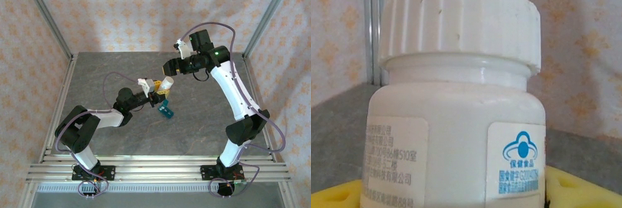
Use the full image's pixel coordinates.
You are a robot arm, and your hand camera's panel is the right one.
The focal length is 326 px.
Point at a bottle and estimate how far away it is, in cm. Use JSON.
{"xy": [455, 152], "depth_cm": 6.0}
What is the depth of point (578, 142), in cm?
58.0
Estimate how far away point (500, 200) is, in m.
0.06
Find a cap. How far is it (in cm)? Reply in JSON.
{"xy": [459, 27], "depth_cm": 6.5}
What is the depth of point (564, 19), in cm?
61.6
